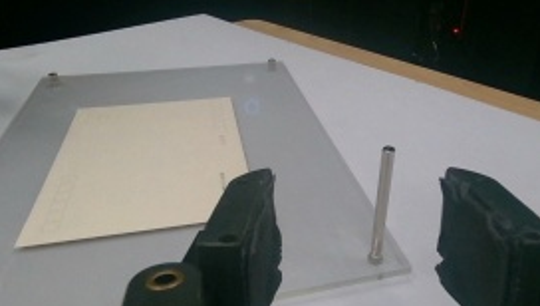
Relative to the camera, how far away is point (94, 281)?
22.4 centimetres

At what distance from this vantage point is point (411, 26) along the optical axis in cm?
152.4

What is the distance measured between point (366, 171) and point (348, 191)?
0.095ft

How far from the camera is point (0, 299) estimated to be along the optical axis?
21.6 centimetres

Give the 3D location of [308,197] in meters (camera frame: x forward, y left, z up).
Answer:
(0.279, -0.026, -0.029)

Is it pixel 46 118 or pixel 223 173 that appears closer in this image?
pixel 223 173

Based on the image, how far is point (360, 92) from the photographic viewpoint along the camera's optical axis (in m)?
0.431

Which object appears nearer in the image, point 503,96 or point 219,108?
point 219,108

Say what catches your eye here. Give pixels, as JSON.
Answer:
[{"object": "tall pin", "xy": [384, 203]}]

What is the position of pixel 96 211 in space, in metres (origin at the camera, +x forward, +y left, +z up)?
(0.273, 0.104, -0.036)

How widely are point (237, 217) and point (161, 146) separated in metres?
0.272

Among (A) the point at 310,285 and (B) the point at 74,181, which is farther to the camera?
(B) the point at 74,181

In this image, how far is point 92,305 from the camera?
0.694ft

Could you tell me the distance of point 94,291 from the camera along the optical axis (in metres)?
0.219

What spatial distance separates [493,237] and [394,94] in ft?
1.209

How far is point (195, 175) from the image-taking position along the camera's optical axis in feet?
1.003

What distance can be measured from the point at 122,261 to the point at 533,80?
174.8cm

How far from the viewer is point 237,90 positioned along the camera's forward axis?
43.6cm
